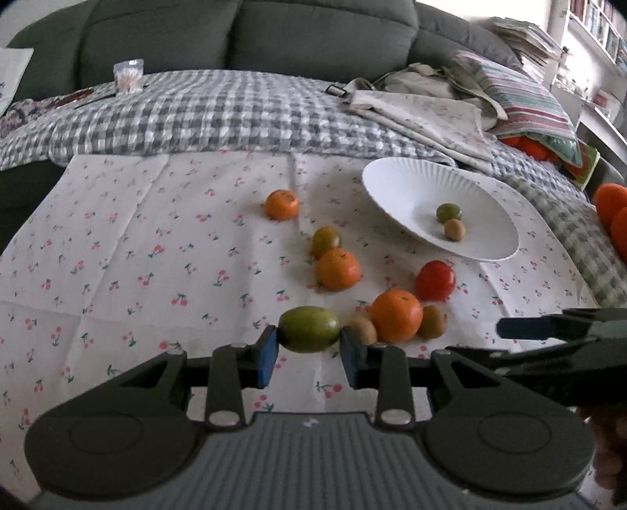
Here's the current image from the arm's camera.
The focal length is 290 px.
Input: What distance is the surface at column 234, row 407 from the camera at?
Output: About 64mm.
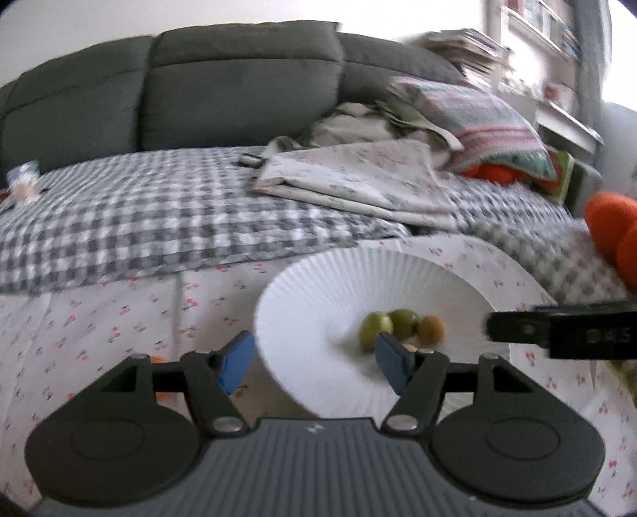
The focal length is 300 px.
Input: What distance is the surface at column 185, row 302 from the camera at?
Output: About 284mm.
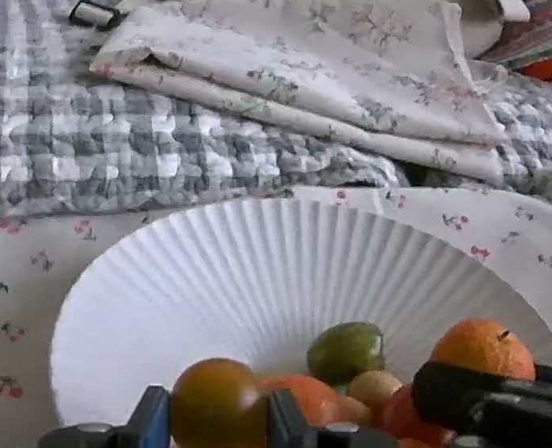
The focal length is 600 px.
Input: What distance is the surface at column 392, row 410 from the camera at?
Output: About 199mm.
